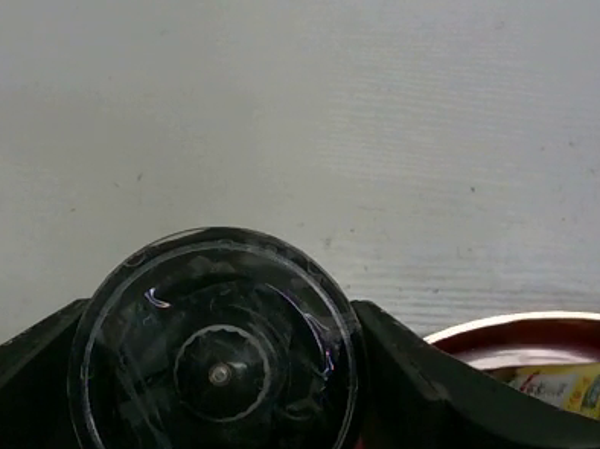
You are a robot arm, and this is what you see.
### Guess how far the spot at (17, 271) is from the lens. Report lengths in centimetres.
It's 25.6 cm away.

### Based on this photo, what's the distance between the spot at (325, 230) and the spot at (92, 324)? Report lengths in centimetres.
Roughly 16.4 cm in a straight line.

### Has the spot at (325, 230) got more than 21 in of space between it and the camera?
Nope.

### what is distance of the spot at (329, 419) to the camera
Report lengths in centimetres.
Close to 12.2 cm.

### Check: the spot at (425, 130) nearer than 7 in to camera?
Nope.

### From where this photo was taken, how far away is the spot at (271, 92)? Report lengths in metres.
Somewhere near 0.292 m.

